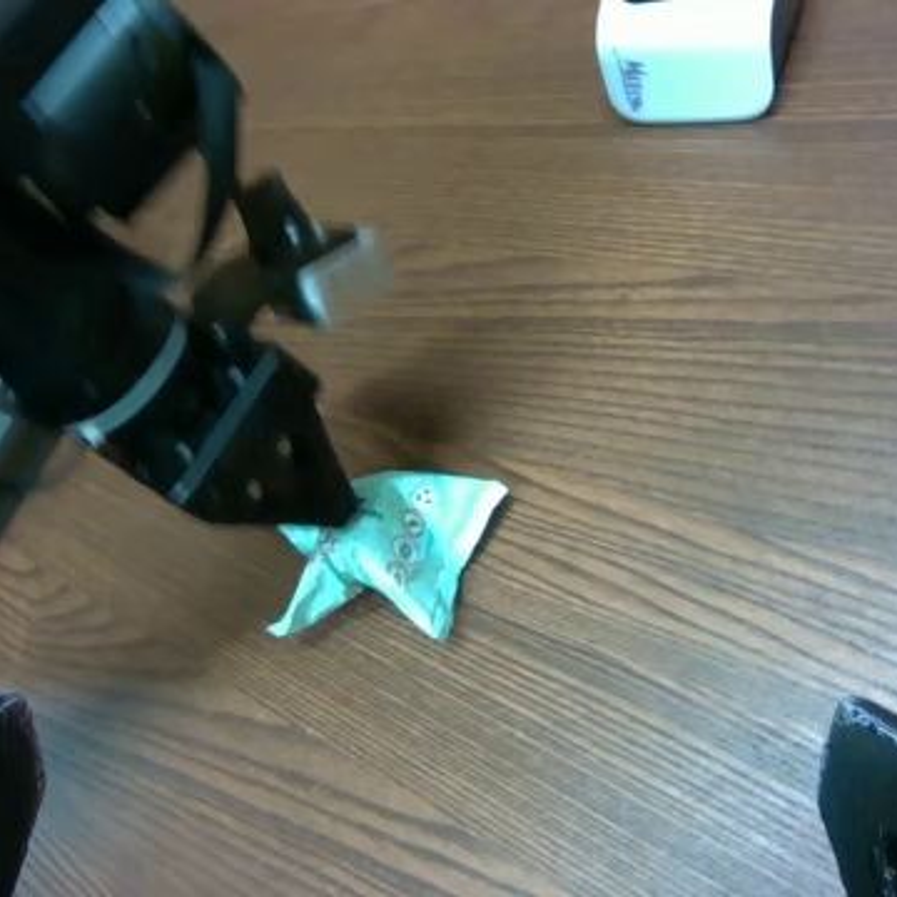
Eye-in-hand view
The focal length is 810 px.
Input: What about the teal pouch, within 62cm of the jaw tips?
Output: Yes.
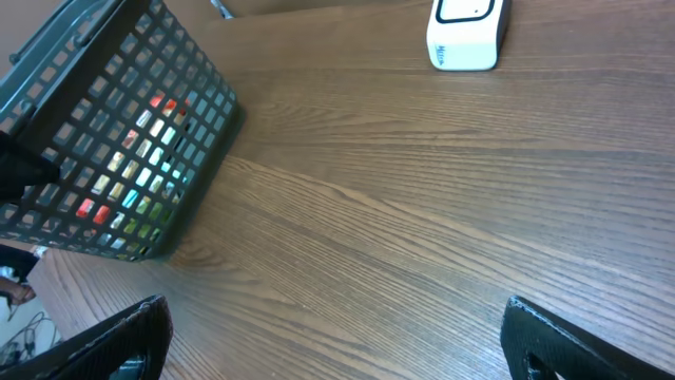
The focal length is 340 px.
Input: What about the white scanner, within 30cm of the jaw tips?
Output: No.
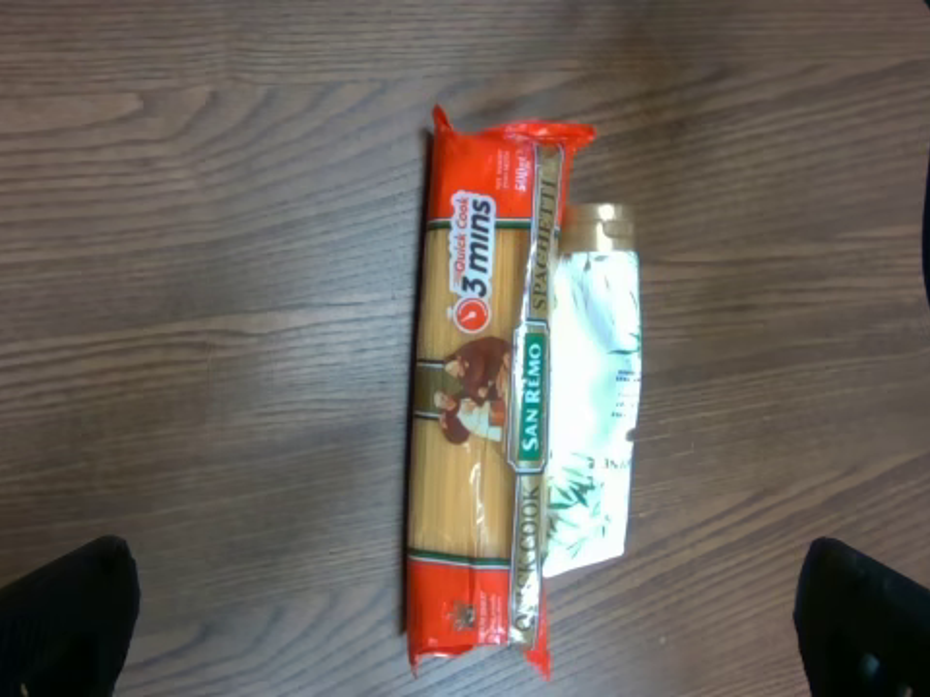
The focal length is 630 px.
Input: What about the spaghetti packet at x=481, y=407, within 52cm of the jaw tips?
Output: Yes.
